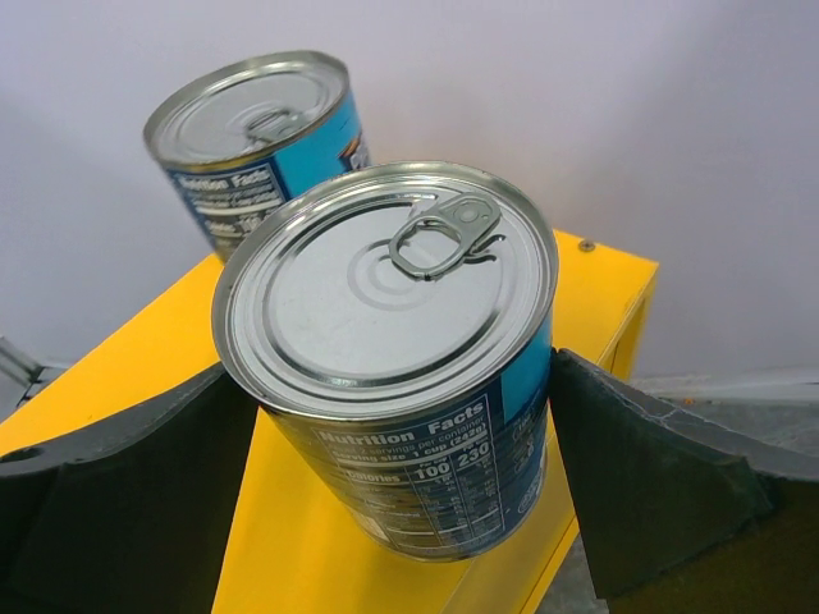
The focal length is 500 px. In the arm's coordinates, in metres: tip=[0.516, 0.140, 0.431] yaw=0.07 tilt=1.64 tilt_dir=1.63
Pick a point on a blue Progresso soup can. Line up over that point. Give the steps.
Blue Progresso soup can: pixel (262, 128)
Spot straight below the gripper: (403, 364)
Error right in the picture ≈ -0.047 m
Error up in the picture ≈ 0.087 m
Picture right, in the arm's axes = (cos(yaw), sin(yaw)) = (cos(0.07), sin(0.07)) = (0.998, 0.070)
Picture up, in the arm's axes = (-sin(yaw), cos(yaw)) = (-0.070, 0.998)
Move = error right · picture right + error up · picture up = -0.047 · (0.998, 0.070) + 0.087 · (-0.070, 0.998) = (-0.053, 0.084) m
New position = tip + move = (0.516, 0.140) + (-0.053, 0.084) = (0.463, 0.224) m
Distance to move = √((-0.053)² + 0.084²) = 0.099 m
Lined up already (within 0.02 m)? 0.099 ≥ 0.02, so no
